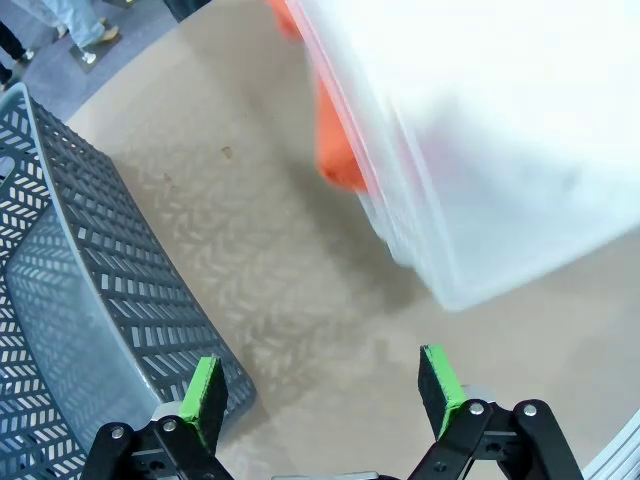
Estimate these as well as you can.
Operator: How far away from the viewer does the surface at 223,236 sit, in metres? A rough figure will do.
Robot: 0.28 metres
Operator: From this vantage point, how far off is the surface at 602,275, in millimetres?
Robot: 228 millimetres
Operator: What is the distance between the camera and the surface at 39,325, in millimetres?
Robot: 288 millimetres
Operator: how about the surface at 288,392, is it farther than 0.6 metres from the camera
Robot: no
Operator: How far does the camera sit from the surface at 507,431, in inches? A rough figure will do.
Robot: 3 inches
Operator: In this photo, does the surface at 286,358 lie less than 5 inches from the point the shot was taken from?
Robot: no
